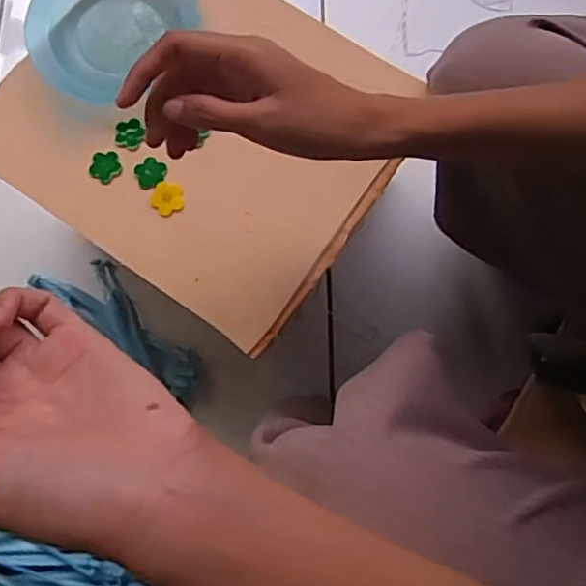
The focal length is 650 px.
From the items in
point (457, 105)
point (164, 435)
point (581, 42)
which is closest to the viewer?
point (164, 435)

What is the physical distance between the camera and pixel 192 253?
1.515ft

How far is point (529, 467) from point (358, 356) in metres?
0.32

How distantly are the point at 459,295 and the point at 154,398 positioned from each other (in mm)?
529

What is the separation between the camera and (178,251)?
46.0 cm

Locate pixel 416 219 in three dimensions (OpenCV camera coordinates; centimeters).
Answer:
(13.1, -8.0, 69.6)

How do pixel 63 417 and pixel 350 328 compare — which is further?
pixel 350 328

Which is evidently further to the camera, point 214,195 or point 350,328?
point 350,328

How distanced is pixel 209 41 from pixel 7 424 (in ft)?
0.62

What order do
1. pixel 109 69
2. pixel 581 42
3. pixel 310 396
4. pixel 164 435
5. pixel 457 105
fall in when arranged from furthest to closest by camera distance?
pixel 310 396 → pixel 109 69 → pixel 581 42 → pixel 457 105 → pixel 164 435

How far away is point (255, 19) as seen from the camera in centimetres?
47.4

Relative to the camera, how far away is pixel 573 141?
339mm

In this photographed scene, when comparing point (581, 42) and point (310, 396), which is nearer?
point (581, 42)

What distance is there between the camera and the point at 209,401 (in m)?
0.67

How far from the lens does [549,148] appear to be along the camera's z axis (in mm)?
341

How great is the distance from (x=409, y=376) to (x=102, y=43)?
327 millimetres

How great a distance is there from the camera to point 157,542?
8.75 inches

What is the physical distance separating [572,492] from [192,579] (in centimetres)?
23.8

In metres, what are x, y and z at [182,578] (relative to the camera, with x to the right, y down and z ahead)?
(-0.036, 0.089, 0.227)

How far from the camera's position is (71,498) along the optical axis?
21.8 centimetres

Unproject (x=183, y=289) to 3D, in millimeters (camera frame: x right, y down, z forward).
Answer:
(-77, -4, 457)

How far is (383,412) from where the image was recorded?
0.35 meters

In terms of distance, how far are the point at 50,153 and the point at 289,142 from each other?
0.749ft
